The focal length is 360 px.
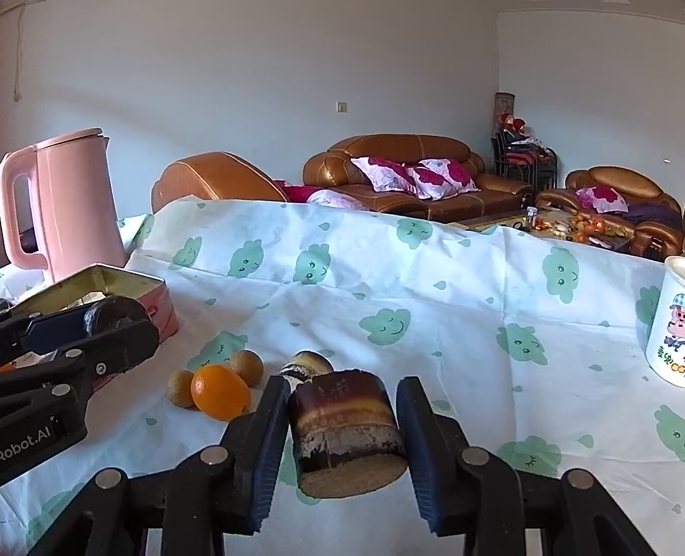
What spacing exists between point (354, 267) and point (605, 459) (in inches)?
12.60

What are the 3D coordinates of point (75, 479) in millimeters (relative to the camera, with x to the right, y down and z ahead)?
(-164, 121, 149)

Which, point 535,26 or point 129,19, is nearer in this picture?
point 129,19

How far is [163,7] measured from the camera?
5.724ft

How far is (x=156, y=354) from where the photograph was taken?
276 millimetres

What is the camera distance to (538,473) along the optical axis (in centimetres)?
16.2

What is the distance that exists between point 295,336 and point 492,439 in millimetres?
179

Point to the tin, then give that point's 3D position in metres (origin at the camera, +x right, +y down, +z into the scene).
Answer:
(160, 309), at (-0.160, 0.027, 0.290)

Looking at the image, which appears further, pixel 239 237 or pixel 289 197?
pixel 289 197

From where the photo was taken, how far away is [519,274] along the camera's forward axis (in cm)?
35.2

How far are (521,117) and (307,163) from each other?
9.595 ft

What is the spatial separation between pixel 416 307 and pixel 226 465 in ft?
0.979

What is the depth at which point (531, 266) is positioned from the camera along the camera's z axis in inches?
13.84

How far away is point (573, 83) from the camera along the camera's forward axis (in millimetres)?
3133

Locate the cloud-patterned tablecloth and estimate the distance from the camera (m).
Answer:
(454, 312), 0.341 m

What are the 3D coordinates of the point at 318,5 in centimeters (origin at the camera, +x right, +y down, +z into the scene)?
(-19.9, -227.3, 237.6)

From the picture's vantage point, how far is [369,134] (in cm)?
306.5

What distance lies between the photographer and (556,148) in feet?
11.677

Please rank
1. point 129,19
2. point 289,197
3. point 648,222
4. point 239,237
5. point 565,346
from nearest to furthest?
1. point 565,346
2. point 239,237
3. point 289,197
4. point 129,19
5. point 648,222
